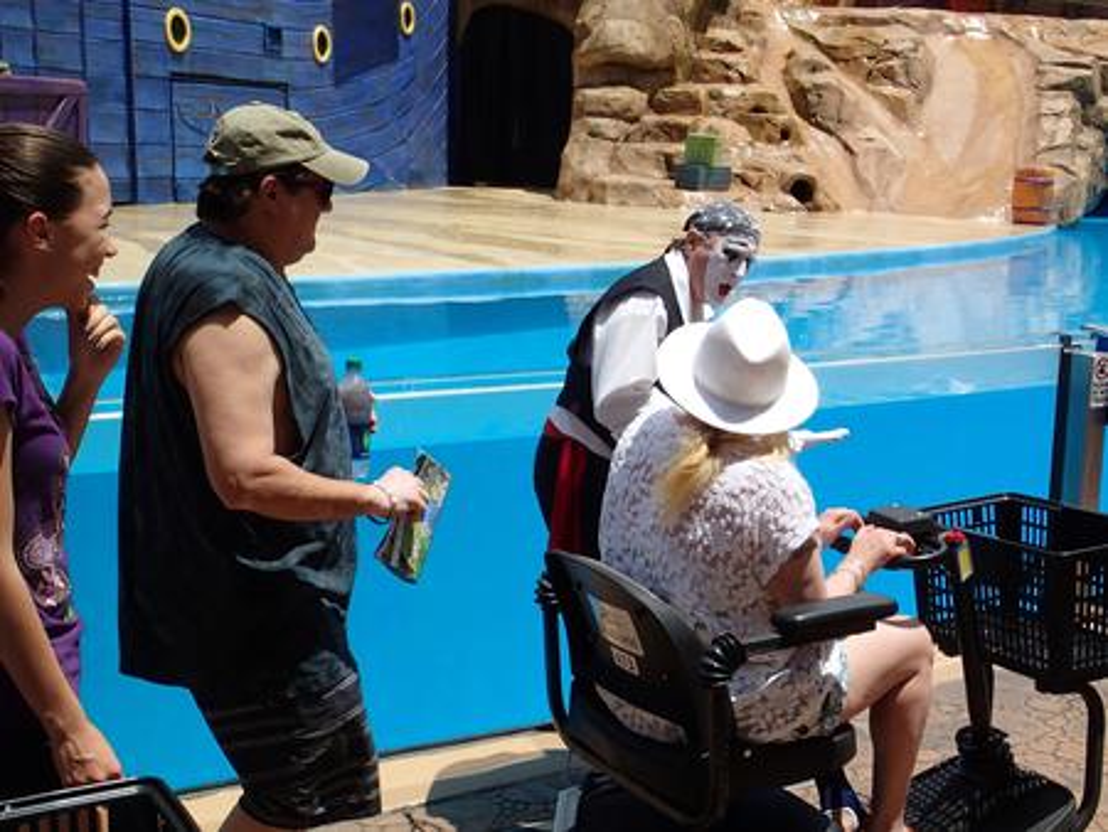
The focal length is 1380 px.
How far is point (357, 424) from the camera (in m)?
2.615
